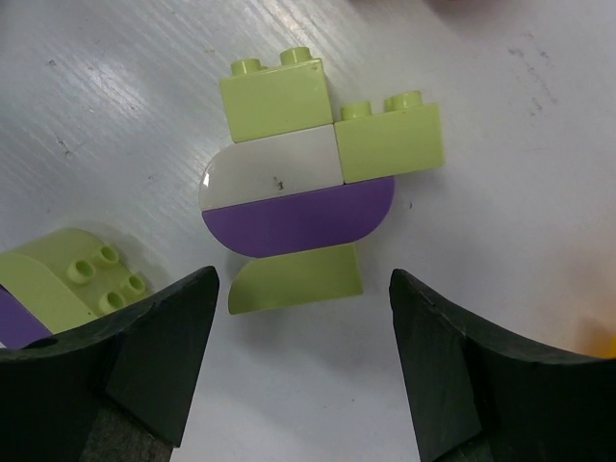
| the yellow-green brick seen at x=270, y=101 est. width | 18 millimeters |
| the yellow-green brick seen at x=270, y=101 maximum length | 31 millimeters |
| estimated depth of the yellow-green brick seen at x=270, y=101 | 111 millimeters |
